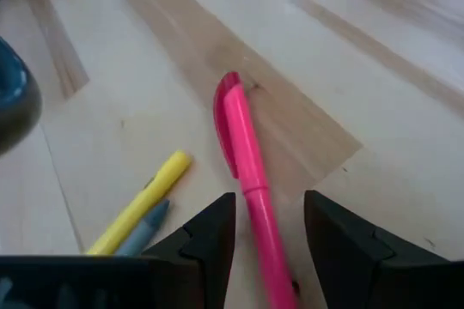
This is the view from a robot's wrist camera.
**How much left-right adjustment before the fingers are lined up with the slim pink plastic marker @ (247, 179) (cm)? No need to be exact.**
1 centimeter left.

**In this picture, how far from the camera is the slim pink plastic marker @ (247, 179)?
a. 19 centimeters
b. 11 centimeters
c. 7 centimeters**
b

